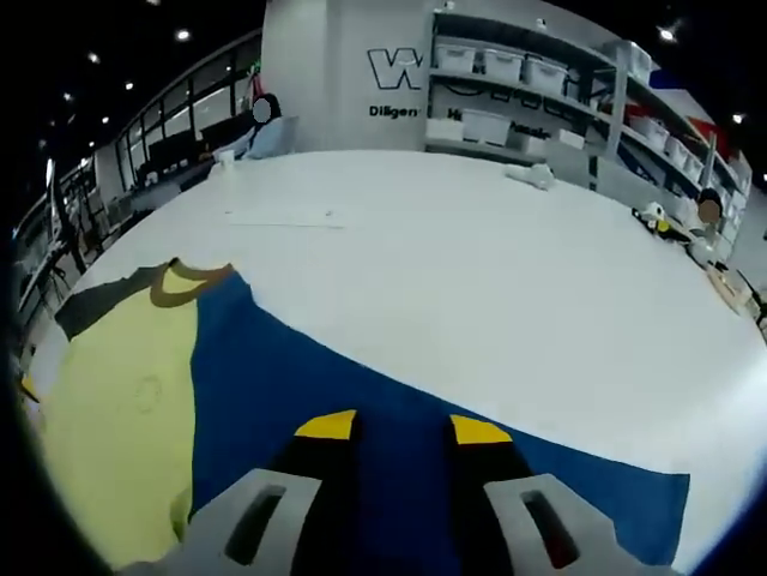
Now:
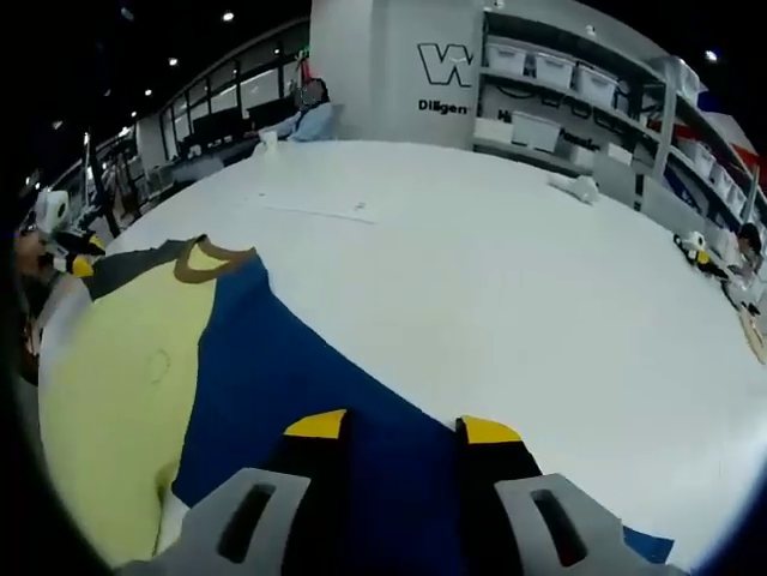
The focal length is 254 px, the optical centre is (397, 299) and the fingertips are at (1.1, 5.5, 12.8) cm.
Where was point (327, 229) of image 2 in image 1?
[301, 239]
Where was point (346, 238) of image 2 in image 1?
[321, 245]
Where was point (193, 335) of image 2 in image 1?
[182, 358]
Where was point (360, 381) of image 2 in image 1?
[364, 379]
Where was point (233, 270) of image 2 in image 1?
[212, 289]
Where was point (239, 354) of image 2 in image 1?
[234, 370]
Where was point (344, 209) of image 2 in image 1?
[313, 218]
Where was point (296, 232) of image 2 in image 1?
[270, 245]
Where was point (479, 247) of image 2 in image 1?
[451, 241]
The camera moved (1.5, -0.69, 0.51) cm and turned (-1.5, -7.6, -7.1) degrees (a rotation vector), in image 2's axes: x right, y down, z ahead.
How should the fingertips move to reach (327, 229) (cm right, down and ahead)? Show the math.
In image 1: (301, 239)
Lens distortion: too large to triangulate
Depth by eye ≈ 26.8 cm
Right of the camera ≈ -7.7 cm
Down from the camera ≈ -7.8 cm
Offset = (right, down, depth) − fingertips = (-7.7, -7.8, 26.8) − (1.1, 5.5, 12.8) = (-8.8, -13.3, 14.0) cm
Would closing now pinch that exact spot? no
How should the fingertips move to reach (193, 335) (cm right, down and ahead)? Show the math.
In image 1: (182, 358)
Lens distortion: too large to triangulate
Depth by eye ≈ 14.9 cm
Right of the camera ≈ -15.8 cm
Down from the camera ≈ 2.8 cm
Offset = (right, down, depth) − fingertips = (-15.8, 2.8, 14.9) − (1.1, 5.5, 12.8) = (-16.9, -2.7, 2.1) cm
Would closing now pinch that exact spot? no
